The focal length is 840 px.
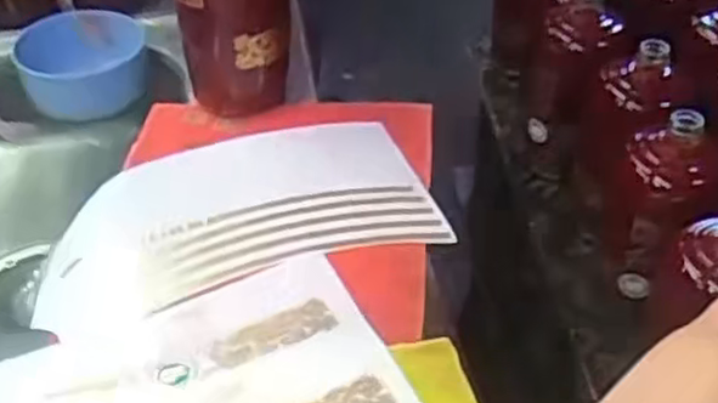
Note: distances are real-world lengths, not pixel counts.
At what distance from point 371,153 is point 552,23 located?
289 millimetres

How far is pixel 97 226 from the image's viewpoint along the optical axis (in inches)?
21.49

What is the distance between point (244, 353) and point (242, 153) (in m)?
0.186

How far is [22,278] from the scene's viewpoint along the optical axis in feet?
2.082

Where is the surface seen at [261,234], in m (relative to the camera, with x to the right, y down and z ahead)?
(-0.062, 0.021, 0.539)

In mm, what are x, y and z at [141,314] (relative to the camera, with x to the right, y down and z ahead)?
(-127, 67, 488)

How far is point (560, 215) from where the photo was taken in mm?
815

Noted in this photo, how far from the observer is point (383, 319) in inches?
19.23

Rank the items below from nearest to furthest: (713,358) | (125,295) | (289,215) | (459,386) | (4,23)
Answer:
(713,358)
(459,386)
(125,295)
(289,215)
(4,23)

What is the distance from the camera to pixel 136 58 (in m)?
0.729

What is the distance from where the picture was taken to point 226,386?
1.478 ft

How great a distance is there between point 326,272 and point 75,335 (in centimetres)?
15.2

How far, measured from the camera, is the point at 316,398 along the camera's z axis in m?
0.438

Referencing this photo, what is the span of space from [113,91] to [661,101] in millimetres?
458

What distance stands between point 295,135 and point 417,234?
0.465 feet

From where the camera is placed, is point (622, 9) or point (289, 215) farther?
point (622, 9)

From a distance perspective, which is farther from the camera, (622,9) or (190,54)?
(622,9)

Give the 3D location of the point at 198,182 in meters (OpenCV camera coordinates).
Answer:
(-0.111, -0.013, 0.579)

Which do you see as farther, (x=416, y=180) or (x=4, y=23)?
(x=4, y=23)

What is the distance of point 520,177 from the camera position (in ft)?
2.877

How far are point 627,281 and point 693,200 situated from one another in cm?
9.3

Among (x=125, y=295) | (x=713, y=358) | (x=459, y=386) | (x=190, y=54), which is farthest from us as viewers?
(x=190, y=54)

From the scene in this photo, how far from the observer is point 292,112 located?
0.639 m
